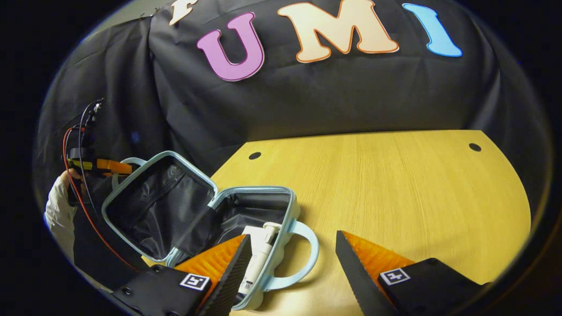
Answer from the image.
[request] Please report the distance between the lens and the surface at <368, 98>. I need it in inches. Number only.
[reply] 20.0
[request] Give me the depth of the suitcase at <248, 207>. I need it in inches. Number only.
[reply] 16.9
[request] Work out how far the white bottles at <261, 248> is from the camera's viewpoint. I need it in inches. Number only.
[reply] 11.0
